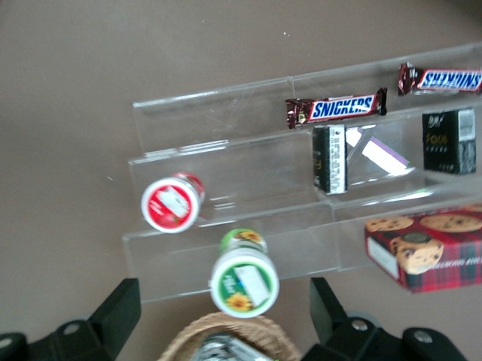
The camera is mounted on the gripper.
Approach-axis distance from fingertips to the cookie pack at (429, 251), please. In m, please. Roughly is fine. 0.08 metres.
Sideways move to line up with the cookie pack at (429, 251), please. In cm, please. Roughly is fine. Right by 16 centimetres.
